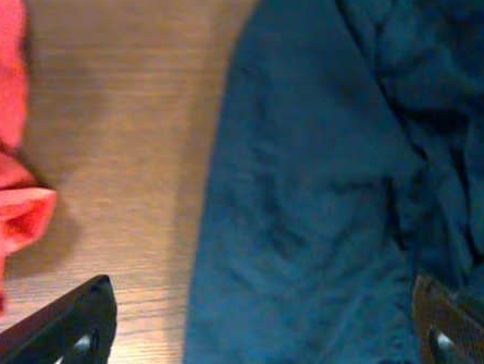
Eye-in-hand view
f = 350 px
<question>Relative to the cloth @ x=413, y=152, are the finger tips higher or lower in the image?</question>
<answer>lower</answer>
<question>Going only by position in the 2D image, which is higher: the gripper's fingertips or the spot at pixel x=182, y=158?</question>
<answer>the spot at pixel x=182, y=158</answer>
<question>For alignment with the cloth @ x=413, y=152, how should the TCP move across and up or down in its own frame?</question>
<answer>right: 10.6cm, then down: 2.9cm</answer>
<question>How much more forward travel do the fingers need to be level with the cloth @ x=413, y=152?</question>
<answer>~16.2cm</answer>
